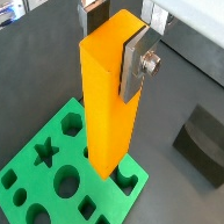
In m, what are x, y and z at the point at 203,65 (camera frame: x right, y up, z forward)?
(0.288, 0.110, 0.589)

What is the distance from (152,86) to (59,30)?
0.956 feet

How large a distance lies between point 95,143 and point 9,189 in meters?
0.246

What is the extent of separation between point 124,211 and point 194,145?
19.3 cm

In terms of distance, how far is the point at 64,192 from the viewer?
1.297 ft

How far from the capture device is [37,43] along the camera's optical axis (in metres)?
0.431

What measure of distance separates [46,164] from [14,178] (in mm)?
72

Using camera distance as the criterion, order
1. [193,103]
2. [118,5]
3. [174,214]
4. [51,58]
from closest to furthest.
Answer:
[174,214], [51,58], [193,103], [118,5]

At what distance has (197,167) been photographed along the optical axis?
442mm

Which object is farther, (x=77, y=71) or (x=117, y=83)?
(x=77, y=71)

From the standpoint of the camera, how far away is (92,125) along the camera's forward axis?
187 millimetres

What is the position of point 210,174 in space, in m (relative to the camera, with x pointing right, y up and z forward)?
(0.221, -0.106, 0.422)

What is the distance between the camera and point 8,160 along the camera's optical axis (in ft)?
1.335

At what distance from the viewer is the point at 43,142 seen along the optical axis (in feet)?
1.294

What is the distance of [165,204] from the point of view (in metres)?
0.404

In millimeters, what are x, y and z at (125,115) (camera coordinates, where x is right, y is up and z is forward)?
(14, -3, 184)

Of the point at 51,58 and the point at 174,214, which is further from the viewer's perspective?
the point at 51,58

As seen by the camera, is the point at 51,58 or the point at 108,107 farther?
the point at 51,58

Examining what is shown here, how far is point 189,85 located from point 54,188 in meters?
0.443

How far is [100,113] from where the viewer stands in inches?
6.27

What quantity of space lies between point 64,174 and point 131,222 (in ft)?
0.534

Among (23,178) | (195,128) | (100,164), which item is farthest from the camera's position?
(195,128)

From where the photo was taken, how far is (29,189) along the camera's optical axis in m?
0.347
